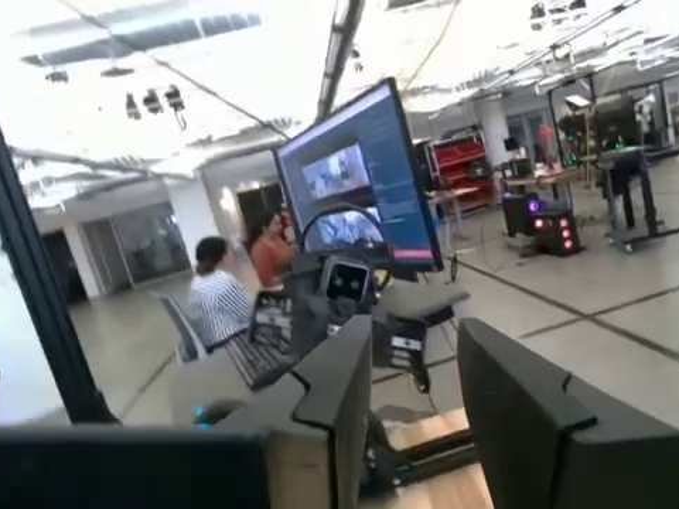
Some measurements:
<question>If I drew a straight line from the spot at pixel <86, 405> to the spot at pixel <88, 236>, how long would it be?
[1] 9 feet
[2] 15 feet</question>
<answer>2</answer>
<question>From the camera's point of view, is the spot at pixel <603, 238> more than 20 feet away?
[1] Yes
[2] No</question>
<answer>2</answer>
<question>Give me the depth of the spot at pixel <86, 405>.
[1] 4 feet
[2] 2 feet</question>
<answer>2</answer>
<question>From the spot at pixel <604, 369>, how far is the spot at pixel <126, 239>?
[1] 15 feet
[2] 9 feet</question>
<answer>1</answer>
<question>Is the camera closer to the spot at pixel <604, 369> than to the spot at pixel <88, 236>?
[1] No
[2] Yes</question>
<answer>2</answer>
